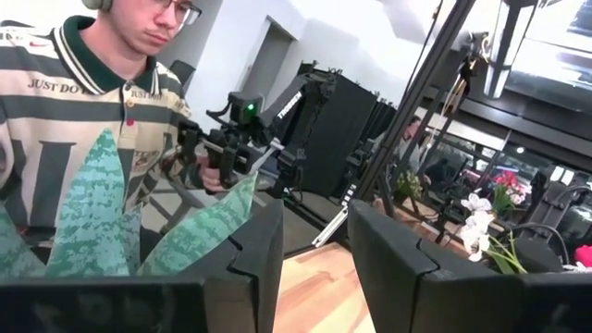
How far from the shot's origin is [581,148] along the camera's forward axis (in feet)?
12.099

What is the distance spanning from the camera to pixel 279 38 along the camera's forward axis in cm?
482.0

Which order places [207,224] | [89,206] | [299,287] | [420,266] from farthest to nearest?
[299,287]
[207,224]
[89,206]
[420,266]

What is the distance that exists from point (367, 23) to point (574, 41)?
2.343 meters

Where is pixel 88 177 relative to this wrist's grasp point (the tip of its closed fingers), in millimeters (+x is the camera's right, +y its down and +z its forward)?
(-107, -12, 31)

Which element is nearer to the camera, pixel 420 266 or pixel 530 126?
pixel 420 266

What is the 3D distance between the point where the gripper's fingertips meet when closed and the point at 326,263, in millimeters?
630

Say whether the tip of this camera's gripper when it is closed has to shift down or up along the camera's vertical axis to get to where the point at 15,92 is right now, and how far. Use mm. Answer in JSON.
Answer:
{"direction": "up", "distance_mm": 115}

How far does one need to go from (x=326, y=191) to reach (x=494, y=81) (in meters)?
2.453

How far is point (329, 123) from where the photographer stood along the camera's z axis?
405.3cm

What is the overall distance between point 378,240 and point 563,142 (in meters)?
5.007

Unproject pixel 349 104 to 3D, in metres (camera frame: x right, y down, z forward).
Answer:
(0.729, -0.778, 3.994)

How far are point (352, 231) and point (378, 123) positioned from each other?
4.359 metres

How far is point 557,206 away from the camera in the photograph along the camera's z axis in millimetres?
554

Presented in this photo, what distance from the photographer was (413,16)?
403.6 centimetres

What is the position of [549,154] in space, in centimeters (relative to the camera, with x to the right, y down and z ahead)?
(327.8, -11.0, 380.5)

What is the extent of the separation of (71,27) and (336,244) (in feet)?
2.421

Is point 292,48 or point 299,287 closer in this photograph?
point 299,287

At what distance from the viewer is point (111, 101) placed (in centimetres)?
49.5

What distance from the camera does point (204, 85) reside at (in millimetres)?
3977

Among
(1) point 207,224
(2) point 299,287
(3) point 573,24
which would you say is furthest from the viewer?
(3) point 573,24

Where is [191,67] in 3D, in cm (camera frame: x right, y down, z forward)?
(-127.5, -119.2, 370.0)

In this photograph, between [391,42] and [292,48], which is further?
[292,48]

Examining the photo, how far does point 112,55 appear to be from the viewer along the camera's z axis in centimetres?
48.8

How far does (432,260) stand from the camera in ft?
0.205

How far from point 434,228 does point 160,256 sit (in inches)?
68.13

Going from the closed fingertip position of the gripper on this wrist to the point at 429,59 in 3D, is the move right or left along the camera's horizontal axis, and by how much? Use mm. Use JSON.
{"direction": "right", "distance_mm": 334}
